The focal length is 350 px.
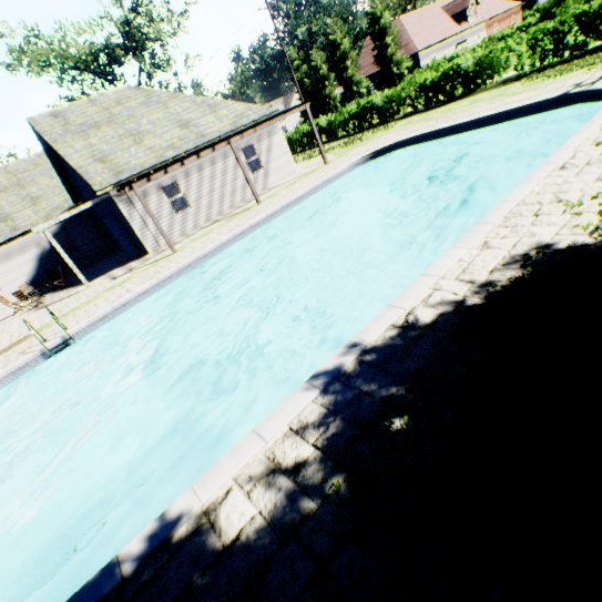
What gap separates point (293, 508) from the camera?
3.00 meters

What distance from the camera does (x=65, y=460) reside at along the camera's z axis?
8.43 metres

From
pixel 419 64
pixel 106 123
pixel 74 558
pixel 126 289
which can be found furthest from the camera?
pixel 419 64

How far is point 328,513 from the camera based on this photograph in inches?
111

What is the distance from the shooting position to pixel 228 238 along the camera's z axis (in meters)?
13.9

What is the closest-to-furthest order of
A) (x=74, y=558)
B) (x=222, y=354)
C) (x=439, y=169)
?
(x=74, y=558), (x=222, y=354), (x=439, y=169)

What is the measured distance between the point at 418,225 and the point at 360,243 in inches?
97.6

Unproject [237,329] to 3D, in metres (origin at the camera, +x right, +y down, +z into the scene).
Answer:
(-2.16, 1.01, 12.23)

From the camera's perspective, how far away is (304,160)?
84.6ft

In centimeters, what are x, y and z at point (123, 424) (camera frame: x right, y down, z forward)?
(-440, 308, 881)

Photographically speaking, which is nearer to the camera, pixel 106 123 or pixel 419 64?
pixel 106 123

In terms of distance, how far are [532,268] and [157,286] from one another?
37.4 ft

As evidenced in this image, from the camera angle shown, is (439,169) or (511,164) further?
(439,169)

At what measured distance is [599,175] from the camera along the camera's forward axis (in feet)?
19.3

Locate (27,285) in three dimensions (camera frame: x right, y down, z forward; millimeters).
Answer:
(-15179, -820, 20086)

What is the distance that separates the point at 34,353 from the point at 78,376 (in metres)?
1.35

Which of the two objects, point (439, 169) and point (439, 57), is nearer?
point (439, 169)

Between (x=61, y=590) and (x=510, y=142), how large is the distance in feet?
57.9

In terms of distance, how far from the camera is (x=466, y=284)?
15.7 ft

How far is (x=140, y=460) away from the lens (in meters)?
7.91

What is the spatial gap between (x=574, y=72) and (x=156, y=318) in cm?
1831

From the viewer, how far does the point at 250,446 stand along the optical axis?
3.78m

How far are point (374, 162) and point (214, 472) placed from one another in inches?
652
